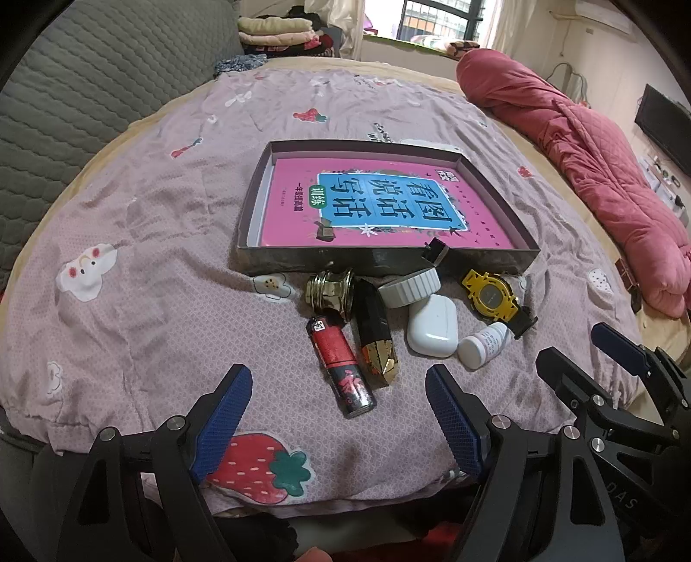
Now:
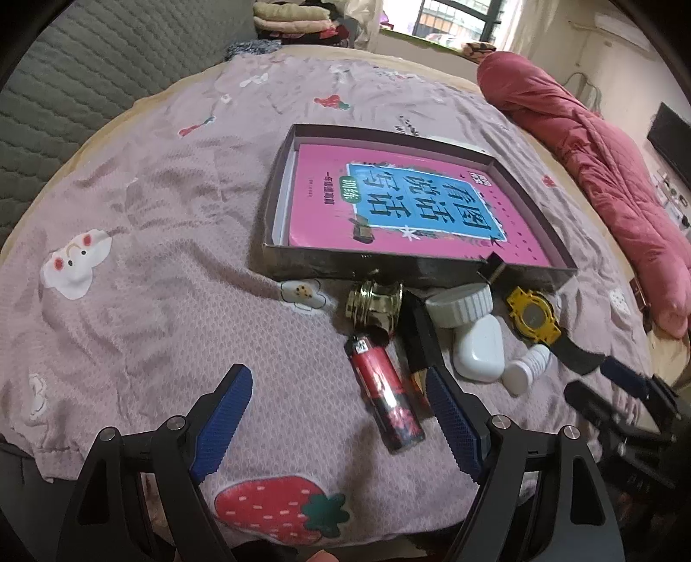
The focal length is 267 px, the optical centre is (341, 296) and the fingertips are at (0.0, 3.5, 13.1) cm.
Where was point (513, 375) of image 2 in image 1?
[466, 350]
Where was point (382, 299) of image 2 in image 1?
[332, 285]
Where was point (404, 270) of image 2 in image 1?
[359, 261]
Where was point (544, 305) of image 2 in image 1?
[501, 285]
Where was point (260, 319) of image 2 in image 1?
[236, 308]
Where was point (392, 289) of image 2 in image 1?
[342, 276]
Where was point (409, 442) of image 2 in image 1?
[360, 406]
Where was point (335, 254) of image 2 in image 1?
[296, 251]
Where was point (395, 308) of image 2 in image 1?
[343, 291]
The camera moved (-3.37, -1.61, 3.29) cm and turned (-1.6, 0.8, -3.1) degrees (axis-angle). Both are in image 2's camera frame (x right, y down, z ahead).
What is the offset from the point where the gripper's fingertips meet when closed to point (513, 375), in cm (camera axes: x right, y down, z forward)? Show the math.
In image 1: (466, 350)
Lens distortion: too large to triangulate
Depth by eye ≈ 16.1 cm
Right of the camera ≈ 12.7 cm
Down from the camera ≈ 5.8 cm
From the fingertips = (right, down, depth) − fingertips = (12.7, 5.8, 16.1) − (0.0, 3.5, 13.1) = (12.7, 2.3, 3.0) cm
Between the fingers? no
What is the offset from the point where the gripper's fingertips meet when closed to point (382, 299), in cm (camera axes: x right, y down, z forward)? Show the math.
In image 1: (332, 285)
Lens distortion: small
Corrected for the turn = (332, 285) rotated by (1.6, -0.8, 3.1) degrees = (329, 277)
Disparity in x = 329 − 382 = -53 px
Pixels from centre = 329 − 341 = -12 px
Depth = (focal length × move right − pixels from centre × move ahead) / disparity = (267 × (-3.37) − (-12) × 3.29) / (-53) = (-899.79 − (-39.48)) / (-53) = -860.31 / (-53) = 16.2 cm
Right of the camera = (x − centre x) × depth / focal length = (382 − 341) × 16.2 / 267 = 2.5 cm
Down from the camera = (y − centre y) × depth / focal length = (299 − 296) × 16.2 / 267 = 0.2 cm
From the fingertips = (right, down, depth) − fingertips = (2.5, 0.2, 16.2) − (0.0, 3.5, 13.1) = (2.5, -3.3, 3.1) cm
Between the fingers? no
